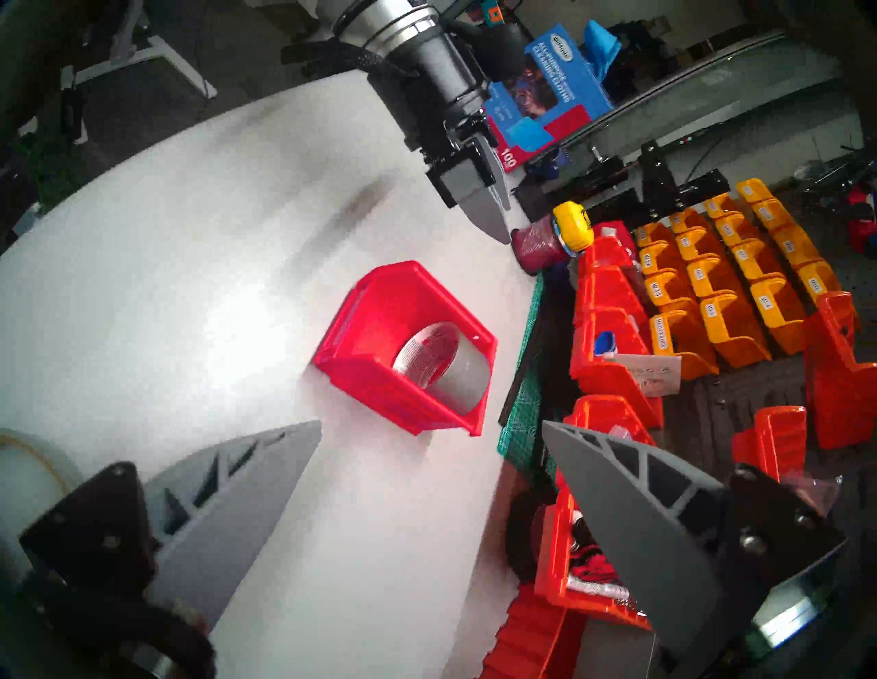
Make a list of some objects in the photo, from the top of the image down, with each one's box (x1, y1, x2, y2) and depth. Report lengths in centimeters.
yellow plastic bin: [715, 213, 759, 247], 51.1 cm
yellow plastic bin: [676, 227, 725, 262], 56.8 cm
yellow plastic bin: [640, 241, 685, 276], 61.7 cm
yellow plastic bin: [687, 255, 744, 299], 50.4 cm
red plastic bin: [313, 261, 497, 436], 32.6 cm
yellow plastic bin: [645, 270, 696, 310], 55.3 cm
yellow plastic bin: [700, 293, 771, 368], 43.7 cm
yellow plastic bin: [650, 306, 719, 381], 48.8 cm
red plastic bin: [570, 307, 664, 428], 39.7 cm
white paper label: [609, 354, 681, 397], 41.2 cm

